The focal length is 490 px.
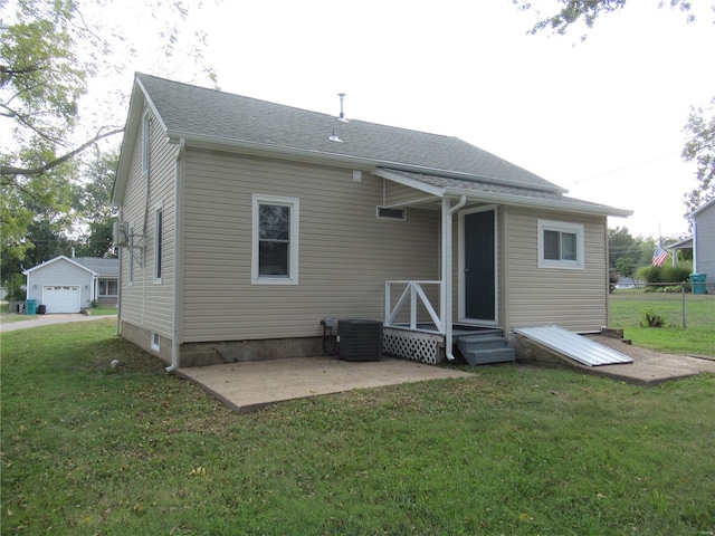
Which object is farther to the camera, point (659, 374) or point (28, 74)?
point (28, 74)

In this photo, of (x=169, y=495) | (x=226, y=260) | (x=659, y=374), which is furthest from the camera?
(x=226, y=260)

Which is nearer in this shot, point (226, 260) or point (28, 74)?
point (226, 260)

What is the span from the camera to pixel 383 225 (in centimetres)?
910

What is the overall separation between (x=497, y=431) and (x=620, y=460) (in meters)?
0.95

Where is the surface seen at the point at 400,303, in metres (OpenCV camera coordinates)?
(0.78, 0.64, 8.92)

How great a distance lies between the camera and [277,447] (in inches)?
153

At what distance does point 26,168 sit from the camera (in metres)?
15.4

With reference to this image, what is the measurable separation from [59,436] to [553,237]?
823cm

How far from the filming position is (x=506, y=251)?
8.32m

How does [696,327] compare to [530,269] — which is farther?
[696,327]

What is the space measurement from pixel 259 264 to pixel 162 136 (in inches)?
120

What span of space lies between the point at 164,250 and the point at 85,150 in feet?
35.2

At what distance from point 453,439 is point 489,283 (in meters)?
5.00

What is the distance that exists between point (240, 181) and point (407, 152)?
13.0ft

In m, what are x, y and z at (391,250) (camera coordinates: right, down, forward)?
(0.64, -0.32, 9.15)

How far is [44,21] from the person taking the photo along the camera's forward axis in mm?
12117

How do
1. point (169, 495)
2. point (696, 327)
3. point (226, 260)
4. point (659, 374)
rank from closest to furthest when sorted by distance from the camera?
point (169, 495) < point (659, 374) < point (226, 260) < point (696, 327)

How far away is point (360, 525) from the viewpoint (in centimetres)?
275

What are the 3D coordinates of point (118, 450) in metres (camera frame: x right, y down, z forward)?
(-1.90, 1.45, 3.91)

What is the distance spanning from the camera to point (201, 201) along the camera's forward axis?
750cm

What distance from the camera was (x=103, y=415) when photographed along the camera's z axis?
4.89m

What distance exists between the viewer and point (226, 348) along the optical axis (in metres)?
7.59
